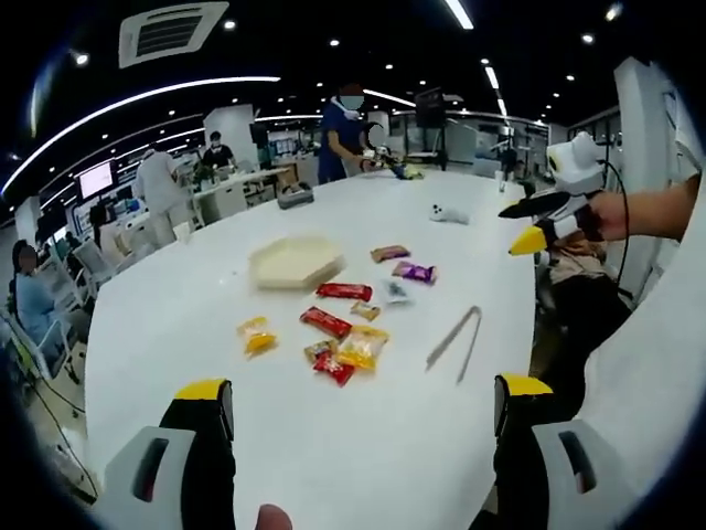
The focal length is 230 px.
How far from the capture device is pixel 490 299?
0.37 m

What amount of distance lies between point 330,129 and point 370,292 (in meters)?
1.50

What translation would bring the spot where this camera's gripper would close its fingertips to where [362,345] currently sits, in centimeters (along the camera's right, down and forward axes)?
(0.7, 4.3, 16.2)

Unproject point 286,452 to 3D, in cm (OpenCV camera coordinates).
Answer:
(-7.5, 18.6, 17.9)

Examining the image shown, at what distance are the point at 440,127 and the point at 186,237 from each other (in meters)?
2.09

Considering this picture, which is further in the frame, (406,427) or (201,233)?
(201,233)

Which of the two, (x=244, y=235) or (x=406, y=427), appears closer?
(x=406, y=427)

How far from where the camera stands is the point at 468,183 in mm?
1328

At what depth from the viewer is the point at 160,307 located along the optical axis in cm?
39.4

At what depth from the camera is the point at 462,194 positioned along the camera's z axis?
1.04 metres

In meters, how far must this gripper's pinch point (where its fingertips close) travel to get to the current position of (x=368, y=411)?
0.14

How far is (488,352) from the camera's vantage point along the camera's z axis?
0.892ft

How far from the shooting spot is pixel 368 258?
1.705 feet

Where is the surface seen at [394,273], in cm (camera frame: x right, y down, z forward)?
(6.9, 0.3, 45.3)

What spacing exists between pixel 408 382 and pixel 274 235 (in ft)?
1.98

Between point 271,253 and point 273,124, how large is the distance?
623.6cm

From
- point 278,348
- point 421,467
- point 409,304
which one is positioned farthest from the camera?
point 409,304

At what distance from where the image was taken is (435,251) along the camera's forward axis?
1.757 feet

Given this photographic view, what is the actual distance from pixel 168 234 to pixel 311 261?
2.21 m

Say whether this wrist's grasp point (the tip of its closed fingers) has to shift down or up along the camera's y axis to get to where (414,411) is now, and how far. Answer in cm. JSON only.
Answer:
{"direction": "down", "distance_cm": 10.2}

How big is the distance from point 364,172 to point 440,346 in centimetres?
165.0

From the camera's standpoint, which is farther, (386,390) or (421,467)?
(386,390)

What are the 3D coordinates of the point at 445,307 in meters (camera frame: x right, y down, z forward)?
(0.141, 0.059, 0.362)

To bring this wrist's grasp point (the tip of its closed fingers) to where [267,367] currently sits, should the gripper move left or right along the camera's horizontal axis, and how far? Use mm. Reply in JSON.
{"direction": "left", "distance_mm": 121}

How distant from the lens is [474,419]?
0.641 ft

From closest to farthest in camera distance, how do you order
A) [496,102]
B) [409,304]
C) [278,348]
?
1. [278,348]
2. [409,304]
3. [496,102]

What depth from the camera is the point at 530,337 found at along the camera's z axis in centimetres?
27.8
